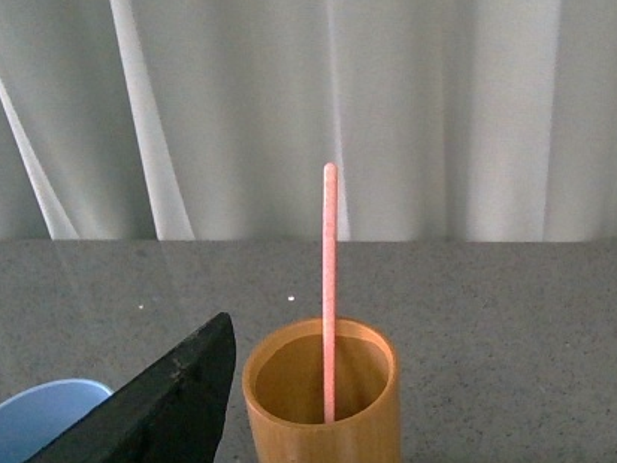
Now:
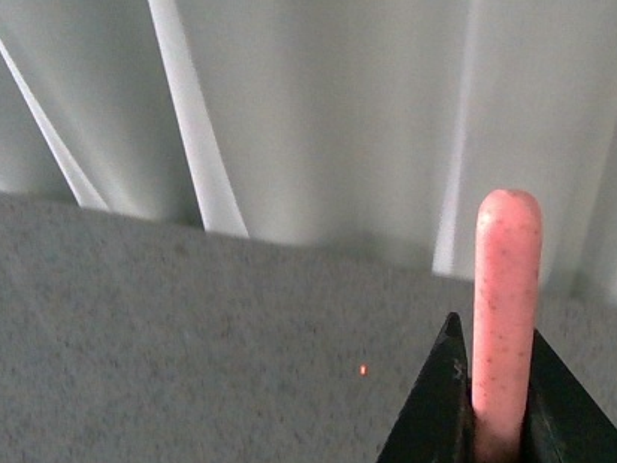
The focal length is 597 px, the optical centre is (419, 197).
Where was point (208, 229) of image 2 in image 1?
[161, 237]
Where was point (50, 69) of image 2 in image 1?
[42, 117]
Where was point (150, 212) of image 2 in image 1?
[113, 234]
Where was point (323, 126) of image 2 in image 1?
[246, 137]
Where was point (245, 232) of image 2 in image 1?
[192, 234]
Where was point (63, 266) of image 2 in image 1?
[47, 275]
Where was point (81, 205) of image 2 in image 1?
[54, 238]
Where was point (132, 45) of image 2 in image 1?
[102, 98]
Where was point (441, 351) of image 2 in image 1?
on the gripper
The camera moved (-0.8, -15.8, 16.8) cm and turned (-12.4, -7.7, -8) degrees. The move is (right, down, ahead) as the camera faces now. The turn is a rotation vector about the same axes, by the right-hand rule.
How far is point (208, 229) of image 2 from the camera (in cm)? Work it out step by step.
In image 1: (161, 237)
Lens distortion: small
With the camera's turn undone = (161, 237) rotated by (12.4, 7.7, 8) degrees = (254, 79)
Parallax in y = 79 - 229 = -150 px
Pixels from centre = 79 - 197 = -118 px
Depth = (focal length * move down - pixels from centre * move ahead) / parallax = (597 * (-15.8) - (-118) * 16.8) / (-150) = (-9432.6 - (-1982.4)) / (-150) = -7450.2 / (-150) = 49.7 cm
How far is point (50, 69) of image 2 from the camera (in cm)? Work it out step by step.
In image 1: (42, 117)
Lens distortion: small
With the camera's turn undone = (42, 117) rotated by (12.4, 7.7, 8) degrees = (150, -56)
Parallax in y = -56 - 69 = -125 px
Pixels from centre = -56 - 197 = -253 px
Depth = (focal length * move down - pixels from centre * move ahead) / parallax = (597 * (-15.8) - (-253) * 16.8) / (-125) = (-9432.6 - (-4250.4)) / (-125) = -5182.2 / (-125) = 41.5 cm
